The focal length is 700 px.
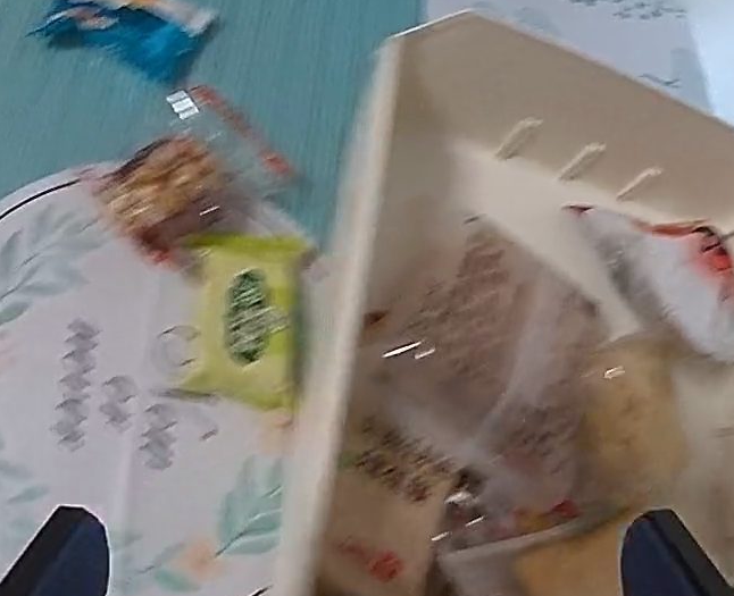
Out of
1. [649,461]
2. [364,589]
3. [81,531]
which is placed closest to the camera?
[81,531]

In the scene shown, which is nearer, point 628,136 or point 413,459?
point 413,459

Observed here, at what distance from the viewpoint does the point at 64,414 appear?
0.261m

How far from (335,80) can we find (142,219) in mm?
133

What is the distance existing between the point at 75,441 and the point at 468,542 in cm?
16.1

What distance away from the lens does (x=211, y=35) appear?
12.95 inches

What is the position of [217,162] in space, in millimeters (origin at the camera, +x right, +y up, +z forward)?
(-61, 56, 282)

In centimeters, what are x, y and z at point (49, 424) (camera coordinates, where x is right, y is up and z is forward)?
(-12.7, -5.0, 25.8)

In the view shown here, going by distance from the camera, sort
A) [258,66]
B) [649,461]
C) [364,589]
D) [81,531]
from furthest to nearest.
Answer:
[258,66] > [649,461] > [364,589] > [81,531]

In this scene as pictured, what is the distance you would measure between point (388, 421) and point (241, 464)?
6.2 centimetres

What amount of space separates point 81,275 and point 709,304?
0.903 feet

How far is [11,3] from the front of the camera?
0.303 meters

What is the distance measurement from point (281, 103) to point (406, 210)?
0.080 meters

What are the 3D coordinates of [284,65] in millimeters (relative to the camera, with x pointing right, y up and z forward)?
(-41, 117, 336)

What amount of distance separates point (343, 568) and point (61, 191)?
0.648 ft

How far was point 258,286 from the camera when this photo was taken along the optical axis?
28.2cm

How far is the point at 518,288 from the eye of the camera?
275 millimetres

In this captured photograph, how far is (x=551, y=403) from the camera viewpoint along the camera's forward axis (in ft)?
0.833

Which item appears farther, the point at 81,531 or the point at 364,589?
the point at 364,589

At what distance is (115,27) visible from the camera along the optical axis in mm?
293

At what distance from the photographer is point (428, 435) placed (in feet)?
0.828

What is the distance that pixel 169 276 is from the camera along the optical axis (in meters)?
0.290
